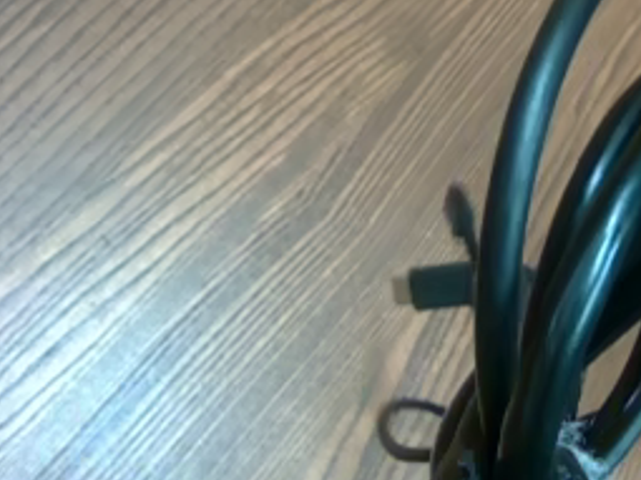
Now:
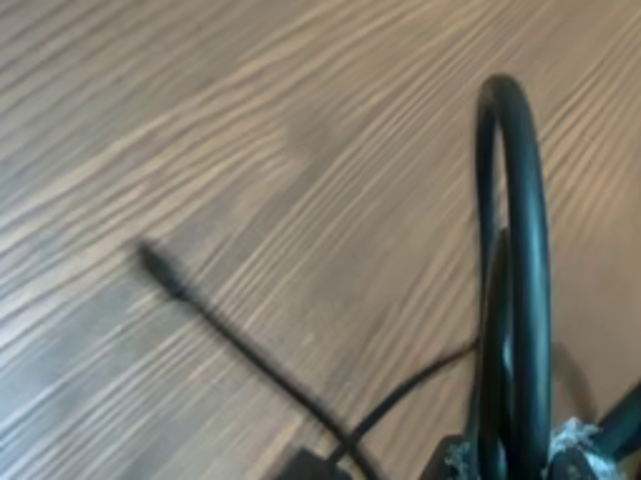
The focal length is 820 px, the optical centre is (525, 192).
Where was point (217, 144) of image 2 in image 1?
[321, 61]
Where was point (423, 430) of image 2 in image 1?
hidden
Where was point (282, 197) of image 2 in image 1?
[389, 102]
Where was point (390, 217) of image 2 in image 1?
[498, 110]
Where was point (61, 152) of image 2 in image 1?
[182, 85]
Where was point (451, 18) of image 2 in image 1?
out of view
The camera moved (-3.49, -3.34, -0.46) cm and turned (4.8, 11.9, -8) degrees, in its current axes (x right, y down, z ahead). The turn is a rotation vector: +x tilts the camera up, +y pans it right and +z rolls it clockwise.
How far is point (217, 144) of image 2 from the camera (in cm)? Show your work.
Same point in image 1: (321, 61)
Lens distortion: small
Without the rotation = (321, 61) rotated by (-4.8, -11.9, 8) degrees = (149, 82)
Parallax in x = 149 - 217 = -68 px
Pixels from centre = 149 - 525 = -376 px
Depth = (focal length * move right - pixels from centre * move ahead) / parallax = (820 * (-3.49) - (-376) * (-0.46)) / (-68) = (-2861.8 - 172.96) / (-68) = -3034.76 / (-68) = 44.6 cm
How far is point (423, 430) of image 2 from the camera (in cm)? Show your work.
Same point in image 1: hidden, so can't triangulate
Estimated depth ≈ 46.3 cm
